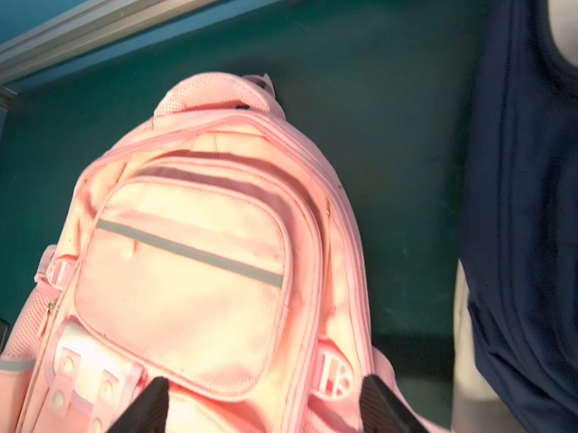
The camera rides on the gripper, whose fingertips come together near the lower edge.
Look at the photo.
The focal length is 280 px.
remaining end effector advance to the navy backpack @ column 562, row 217 = 7.9 cm
the navy backpack @ column 562, row 217 lateral offset from the gripper axis = 15.6 cm to the right
Up or down in image to aim the gripper at the navy backpack @ column 562, row 217 = up
